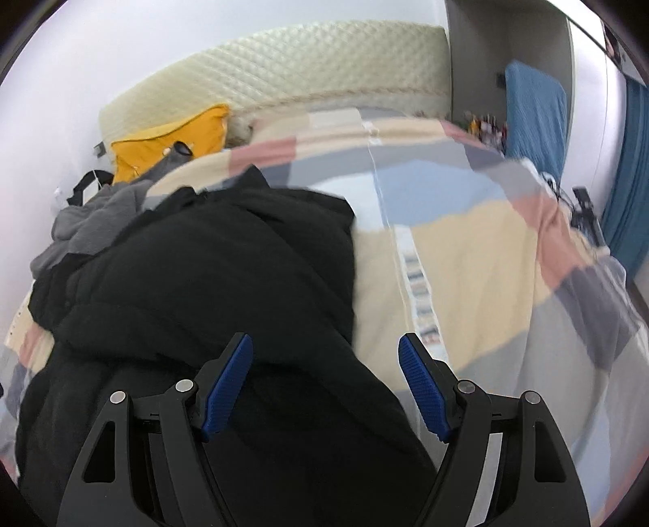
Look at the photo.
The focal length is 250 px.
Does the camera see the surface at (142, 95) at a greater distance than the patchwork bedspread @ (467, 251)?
Yes

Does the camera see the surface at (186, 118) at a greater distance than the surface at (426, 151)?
Yes

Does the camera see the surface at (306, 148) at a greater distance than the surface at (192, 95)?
No

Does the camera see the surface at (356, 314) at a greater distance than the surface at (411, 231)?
No

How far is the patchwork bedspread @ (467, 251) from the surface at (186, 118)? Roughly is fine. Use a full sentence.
The real-world distance between the patchwork bedspread @ (467, 251) and the surface at (186, 118) is approximately 111 cm.

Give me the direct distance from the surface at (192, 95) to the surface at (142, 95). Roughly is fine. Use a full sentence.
A straight line from the surface at (192, 95) to the surface at (142, 95) would be 29 cm long.

